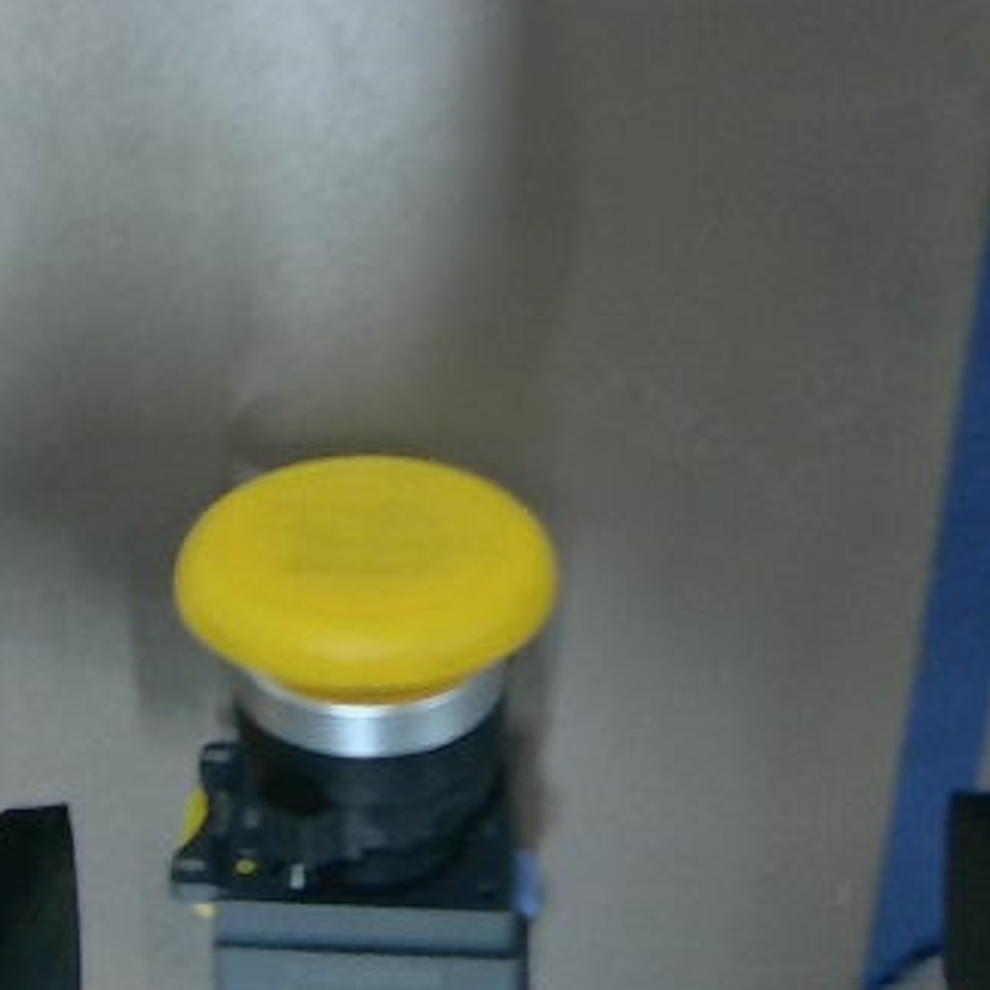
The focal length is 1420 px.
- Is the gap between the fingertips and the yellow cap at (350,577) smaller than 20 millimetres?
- no
